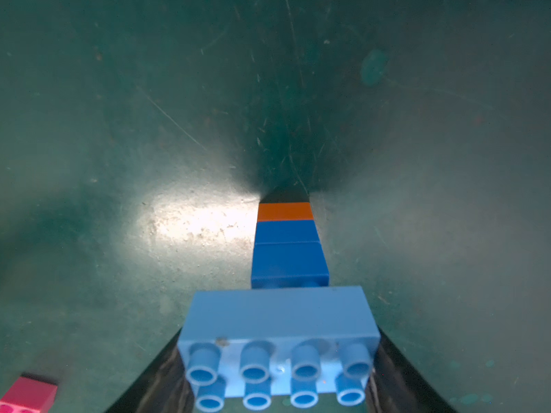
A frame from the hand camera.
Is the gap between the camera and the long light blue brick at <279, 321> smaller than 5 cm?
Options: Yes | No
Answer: No
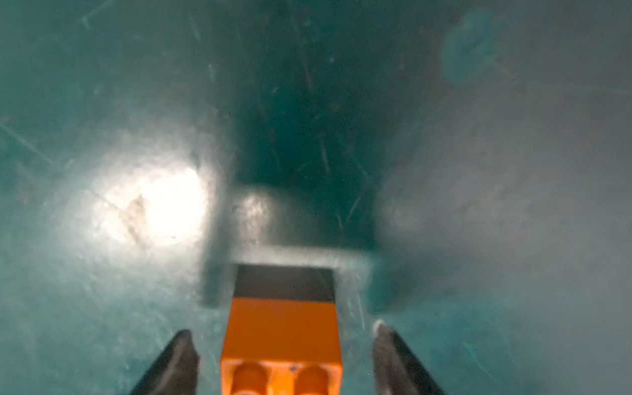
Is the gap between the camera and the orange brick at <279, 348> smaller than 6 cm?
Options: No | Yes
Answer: No
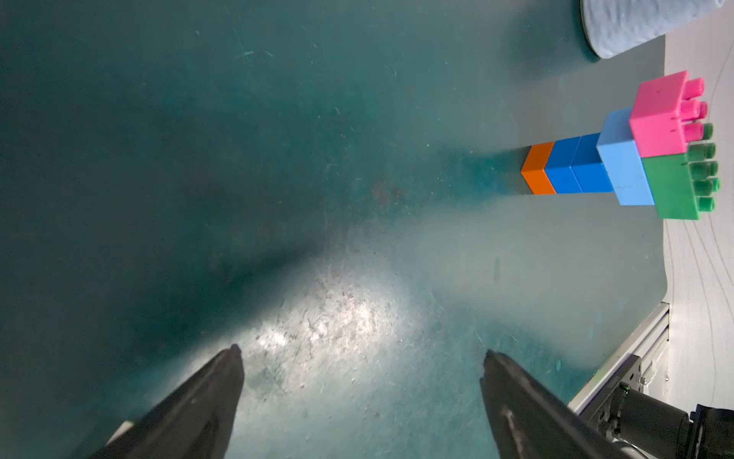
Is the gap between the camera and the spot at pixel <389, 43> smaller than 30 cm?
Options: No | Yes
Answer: Yes
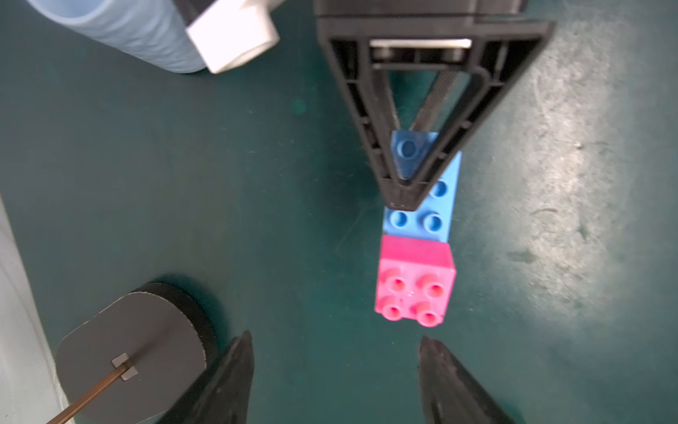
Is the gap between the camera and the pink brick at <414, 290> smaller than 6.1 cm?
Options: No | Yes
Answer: No
